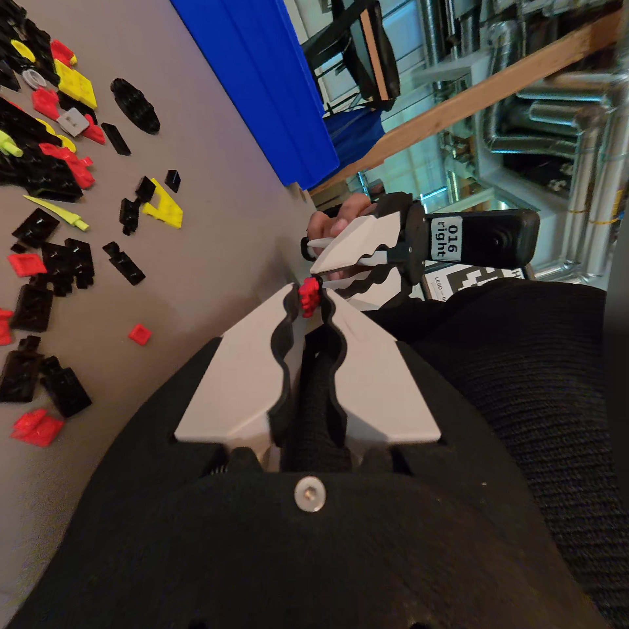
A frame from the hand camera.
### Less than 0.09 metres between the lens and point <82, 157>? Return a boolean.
False

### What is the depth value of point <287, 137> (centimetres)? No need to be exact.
Approx. 39 centimetres.

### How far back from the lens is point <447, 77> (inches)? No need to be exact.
Approx. 148 inches.

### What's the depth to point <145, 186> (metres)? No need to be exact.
Approx. 0.16 metres.

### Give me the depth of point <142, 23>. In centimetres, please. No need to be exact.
Approx. 22 centimetres.

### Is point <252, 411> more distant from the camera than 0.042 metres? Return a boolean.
True

